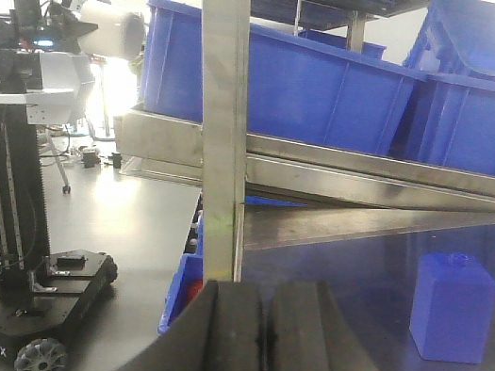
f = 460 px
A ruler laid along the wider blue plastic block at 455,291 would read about 7.9 cm.
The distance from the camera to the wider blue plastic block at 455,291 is 33.0 cm.
